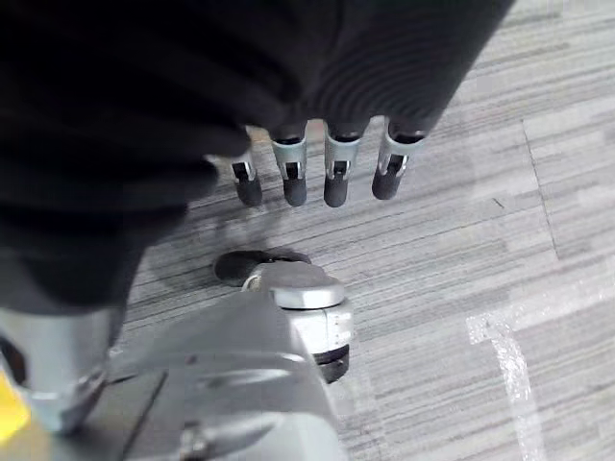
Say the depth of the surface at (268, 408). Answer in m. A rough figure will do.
0.16 metres.
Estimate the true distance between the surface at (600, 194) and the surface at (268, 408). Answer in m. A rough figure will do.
0.86 metres.
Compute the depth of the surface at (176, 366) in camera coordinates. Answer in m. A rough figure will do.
0.20 metres.
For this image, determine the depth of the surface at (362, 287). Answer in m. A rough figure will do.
0.62 metres.
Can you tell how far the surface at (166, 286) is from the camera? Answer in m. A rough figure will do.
0.57 metres.
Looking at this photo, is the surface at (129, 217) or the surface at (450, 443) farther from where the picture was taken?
The surface at (450, 443).
